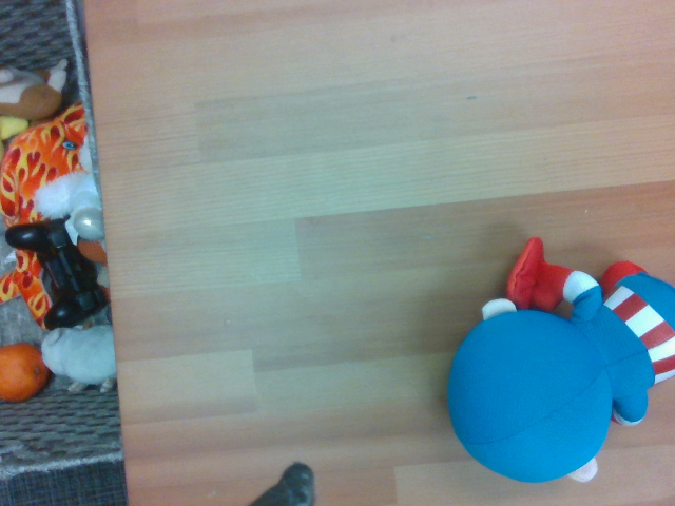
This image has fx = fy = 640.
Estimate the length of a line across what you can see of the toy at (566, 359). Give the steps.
Actual size ≈ 15.7 cm
Opposite edges: (491, 470), (631, 264)
Size in pixels = sqrt((631 - 491)^2 + (470 - 264)^2) = 249 px
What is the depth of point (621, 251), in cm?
44.4
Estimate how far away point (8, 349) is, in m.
0.89
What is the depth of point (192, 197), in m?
0.46
